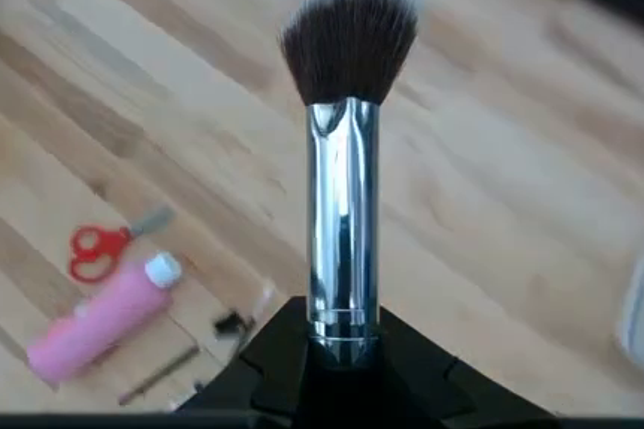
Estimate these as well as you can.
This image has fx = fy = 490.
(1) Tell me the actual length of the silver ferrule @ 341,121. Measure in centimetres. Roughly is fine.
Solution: 5
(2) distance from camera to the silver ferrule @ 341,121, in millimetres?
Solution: 83
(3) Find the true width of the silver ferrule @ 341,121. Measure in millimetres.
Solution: 12
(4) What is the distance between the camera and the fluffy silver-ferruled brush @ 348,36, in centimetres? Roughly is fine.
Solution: 8
